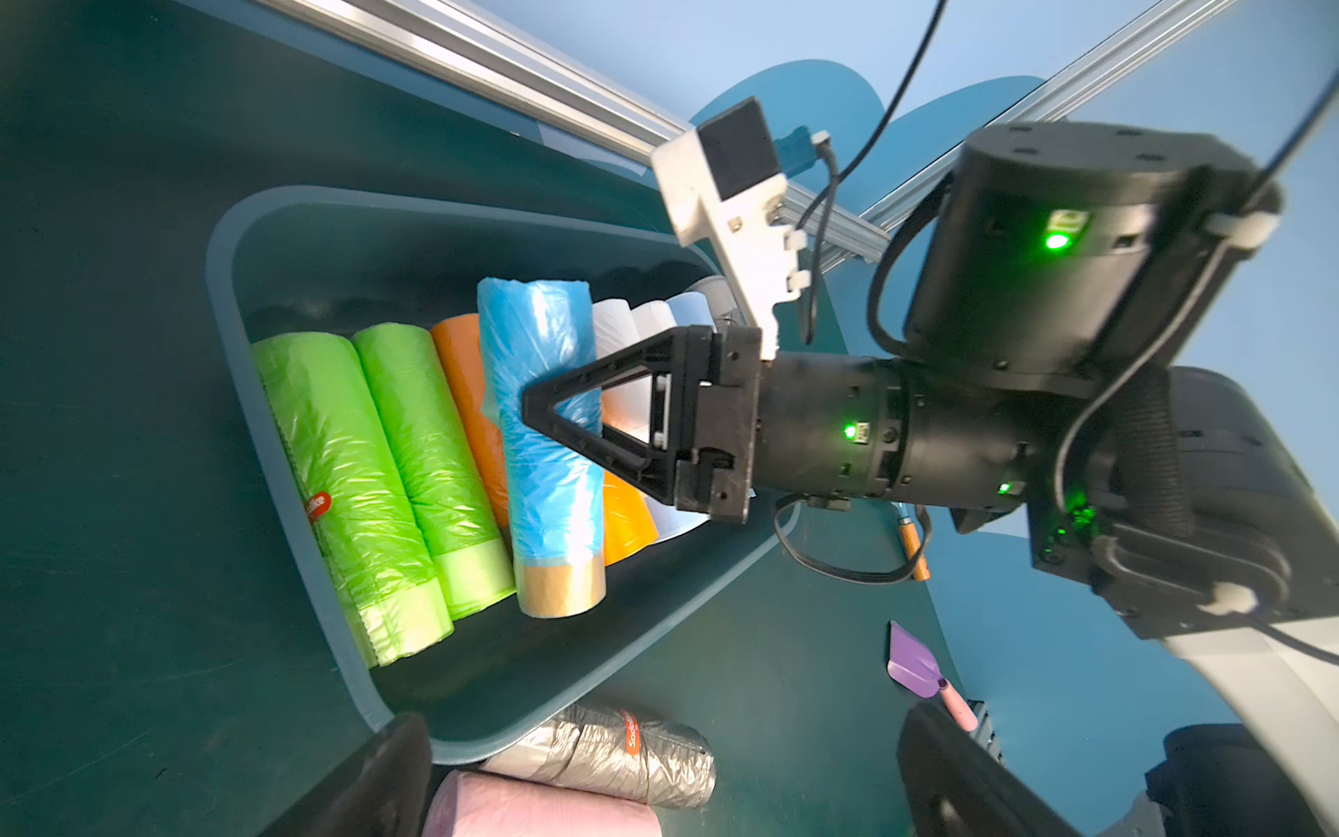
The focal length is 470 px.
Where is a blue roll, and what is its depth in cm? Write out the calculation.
Pixel: (537, 329)
Edge pixels: (533, 282), (558, 616)
Apparent span = √((558 - 533)² + (616 - 282)²) = 335 px
Physical span ≈ 13.4 cm
Depth = focal length · physical span / apparent span = 470 · 13.4 / 335 = 18.8 cm
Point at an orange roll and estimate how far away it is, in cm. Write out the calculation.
Pixel: (453, 333)
Edge pixels: (453, 317), (489, 500)
Apparent span = √((489 - 453)² + (500 - 317)²) = 187 px
Physical span ≈ 10.0 cm
Depth = focal length · physical span / apparent span = 470 · 10.0 / 187 = 25.1 cm
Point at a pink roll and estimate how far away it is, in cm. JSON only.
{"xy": [481, 806], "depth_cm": 21.7}
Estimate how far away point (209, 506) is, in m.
0.208
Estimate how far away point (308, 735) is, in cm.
21.0
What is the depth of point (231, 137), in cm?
25.0
